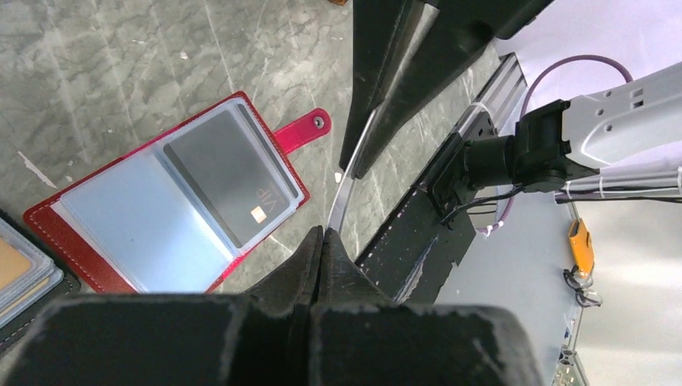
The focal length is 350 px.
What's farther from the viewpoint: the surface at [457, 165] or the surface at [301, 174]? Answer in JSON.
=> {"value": "surface at [457, 165]"}
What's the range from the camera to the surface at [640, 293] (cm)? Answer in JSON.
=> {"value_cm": 78.9}
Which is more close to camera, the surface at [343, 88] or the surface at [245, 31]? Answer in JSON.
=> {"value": "surface at [245, 31]"}
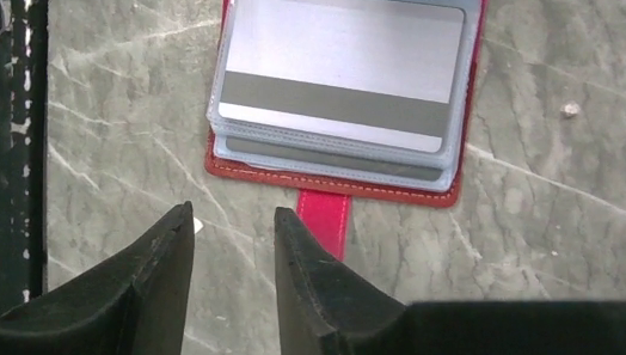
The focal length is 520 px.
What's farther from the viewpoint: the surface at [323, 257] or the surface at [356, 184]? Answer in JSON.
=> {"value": "surface at [356, 184]"}
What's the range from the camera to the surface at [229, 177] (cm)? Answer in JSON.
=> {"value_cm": 22.4}
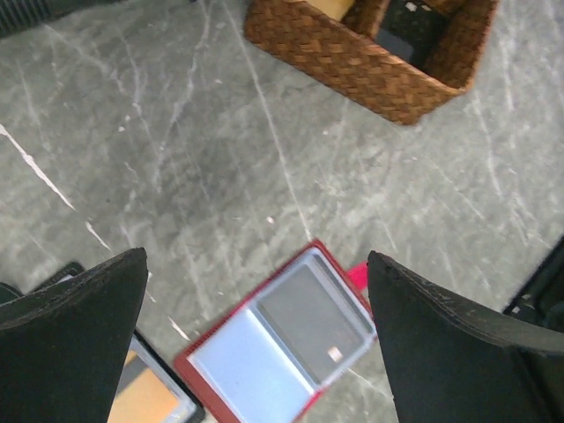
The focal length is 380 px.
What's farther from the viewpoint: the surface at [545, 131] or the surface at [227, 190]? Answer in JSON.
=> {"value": "surface at [545, 131]"}
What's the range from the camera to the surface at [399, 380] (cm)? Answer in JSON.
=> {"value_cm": 11.2}
